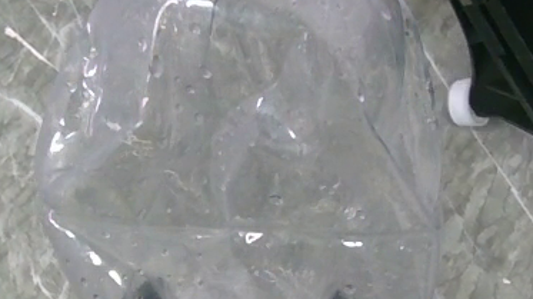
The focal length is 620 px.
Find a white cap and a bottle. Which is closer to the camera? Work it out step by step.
White cap: pixel (465, 118), depth ≈ 40.2 cm
Bottle: pixel (242, 139), depth ≈ 11.4 cm
Compare the depths: 11.4 < 40.2
Closer to the camera: bottle
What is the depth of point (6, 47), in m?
0.444
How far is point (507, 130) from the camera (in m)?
0.404
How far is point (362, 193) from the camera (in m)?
0.116
